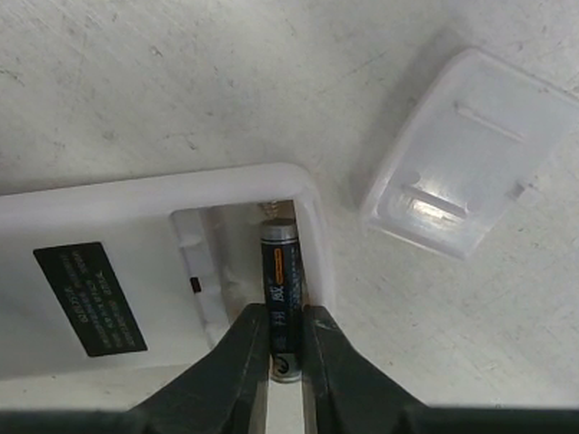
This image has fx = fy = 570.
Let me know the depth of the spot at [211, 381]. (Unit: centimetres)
9.0 centimetres

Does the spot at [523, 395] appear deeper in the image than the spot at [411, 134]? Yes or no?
yes

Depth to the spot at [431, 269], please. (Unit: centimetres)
15.4 centimetres

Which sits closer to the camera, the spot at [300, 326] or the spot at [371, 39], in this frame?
the spot at [371, 39]

